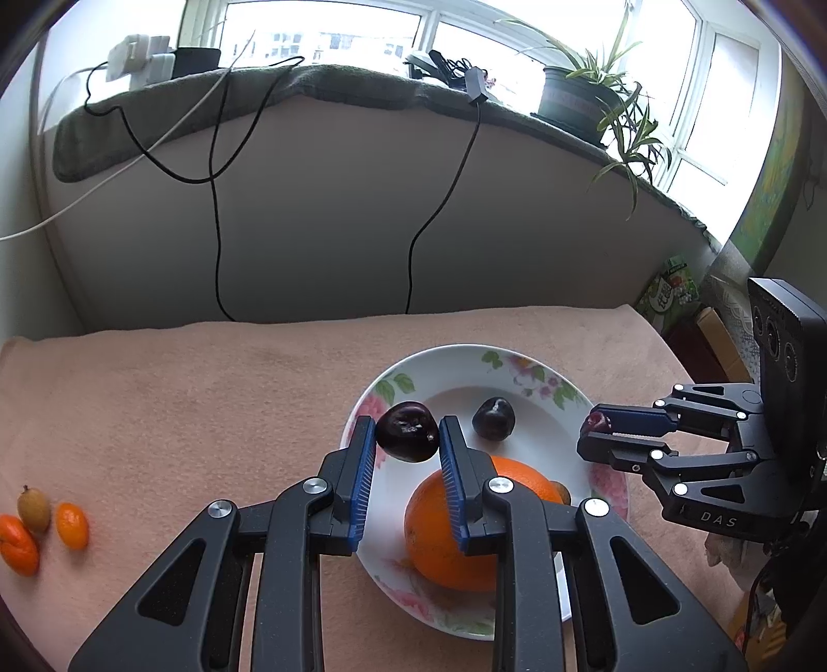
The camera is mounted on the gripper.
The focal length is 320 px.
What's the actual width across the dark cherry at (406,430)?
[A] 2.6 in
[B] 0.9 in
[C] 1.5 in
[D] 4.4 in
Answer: B
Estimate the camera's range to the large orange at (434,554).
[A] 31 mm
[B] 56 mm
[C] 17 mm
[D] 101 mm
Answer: D
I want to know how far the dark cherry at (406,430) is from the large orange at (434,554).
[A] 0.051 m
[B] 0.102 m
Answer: A
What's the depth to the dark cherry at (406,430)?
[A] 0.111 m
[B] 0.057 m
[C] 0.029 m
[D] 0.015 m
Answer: A
